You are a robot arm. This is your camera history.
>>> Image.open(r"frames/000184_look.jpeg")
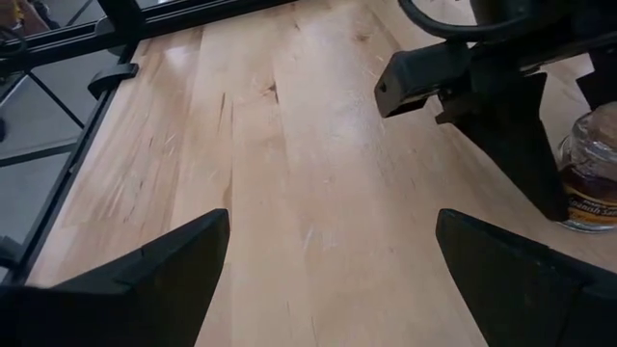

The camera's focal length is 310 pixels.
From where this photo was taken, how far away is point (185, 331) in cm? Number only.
7.6
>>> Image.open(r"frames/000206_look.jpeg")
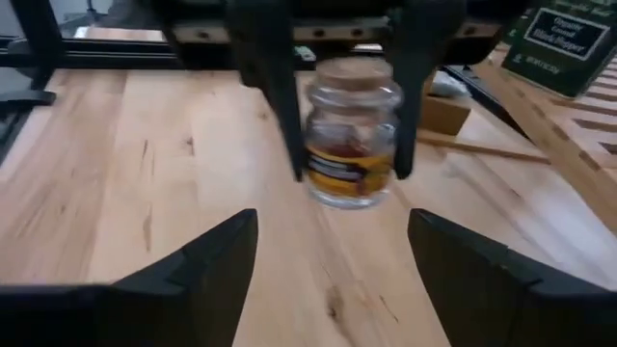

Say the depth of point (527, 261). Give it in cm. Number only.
6.7
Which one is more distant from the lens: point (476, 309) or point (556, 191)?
point (556, 191)
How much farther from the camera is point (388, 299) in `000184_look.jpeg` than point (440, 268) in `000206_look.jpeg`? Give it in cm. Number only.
7.1
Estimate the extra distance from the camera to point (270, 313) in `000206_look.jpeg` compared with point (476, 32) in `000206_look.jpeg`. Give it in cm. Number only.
8.8
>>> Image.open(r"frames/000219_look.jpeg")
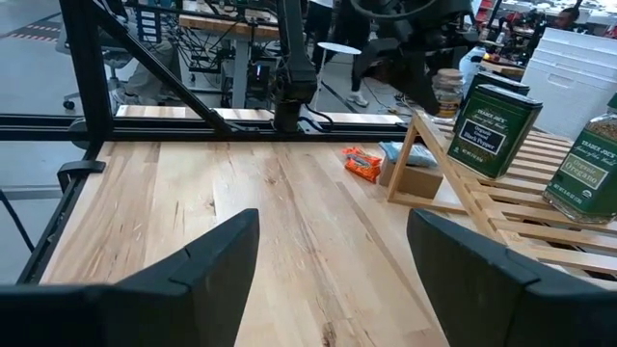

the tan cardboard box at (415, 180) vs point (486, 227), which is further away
tan cardboard box at (415, 180)
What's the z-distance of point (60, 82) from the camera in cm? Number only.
270.7
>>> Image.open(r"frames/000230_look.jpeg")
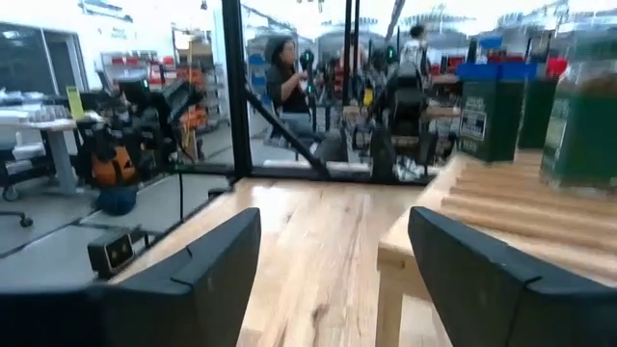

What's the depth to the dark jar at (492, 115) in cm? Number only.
28.6
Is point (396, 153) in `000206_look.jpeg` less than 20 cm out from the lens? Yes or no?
Yes.
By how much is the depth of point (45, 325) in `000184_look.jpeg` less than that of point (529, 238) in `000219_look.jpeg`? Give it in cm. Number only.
20.5
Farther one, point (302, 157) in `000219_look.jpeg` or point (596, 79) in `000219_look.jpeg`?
point (596, 79) in `000219_look.jpeg`
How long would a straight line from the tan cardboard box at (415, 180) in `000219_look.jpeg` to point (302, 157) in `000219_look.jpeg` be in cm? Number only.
22.5
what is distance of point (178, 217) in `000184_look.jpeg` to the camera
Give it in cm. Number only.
21.9
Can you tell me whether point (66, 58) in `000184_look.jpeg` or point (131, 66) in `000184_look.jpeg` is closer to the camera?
point (131, 66) in `000184_look.jpeg`
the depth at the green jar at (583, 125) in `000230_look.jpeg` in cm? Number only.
21.0
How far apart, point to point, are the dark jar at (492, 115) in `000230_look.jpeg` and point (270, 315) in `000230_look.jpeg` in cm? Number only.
30.5
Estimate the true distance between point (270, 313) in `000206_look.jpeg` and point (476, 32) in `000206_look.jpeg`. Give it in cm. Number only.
23.2
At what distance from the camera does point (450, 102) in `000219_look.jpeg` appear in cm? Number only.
38.6
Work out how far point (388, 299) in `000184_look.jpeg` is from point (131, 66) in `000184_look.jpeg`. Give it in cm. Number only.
39.7
